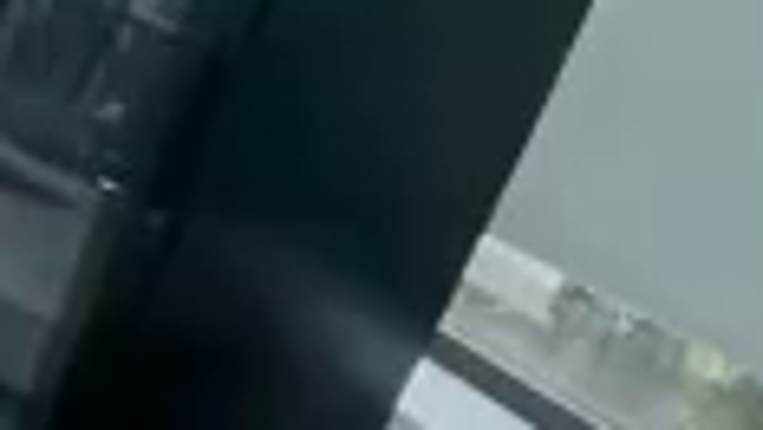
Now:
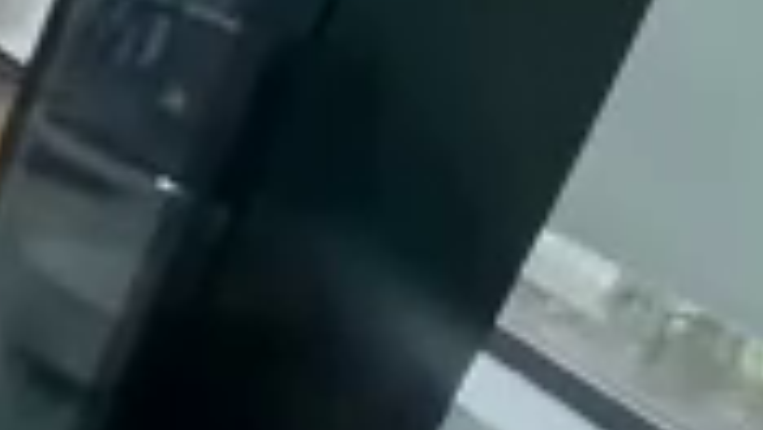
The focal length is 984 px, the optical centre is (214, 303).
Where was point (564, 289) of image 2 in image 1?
[508, 293]
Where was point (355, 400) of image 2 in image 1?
[294, 412]
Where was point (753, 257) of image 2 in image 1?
[697, 263]
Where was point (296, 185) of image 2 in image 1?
[232, 197]
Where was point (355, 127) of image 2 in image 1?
[291, 137]
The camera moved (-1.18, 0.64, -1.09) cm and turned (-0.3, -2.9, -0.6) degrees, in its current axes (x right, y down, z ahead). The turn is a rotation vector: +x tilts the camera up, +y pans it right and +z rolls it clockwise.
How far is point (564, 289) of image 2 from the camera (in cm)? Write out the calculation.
In image 1: (508, 293)
Lens distortion: too large to triangulate
Estimated depth ≈ 158.2 cm
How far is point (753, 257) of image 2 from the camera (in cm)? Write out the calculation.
In image 1: (697, 263)
Lens distortion: too large to triangulate
Estimated depth ≈ 115.1 cm
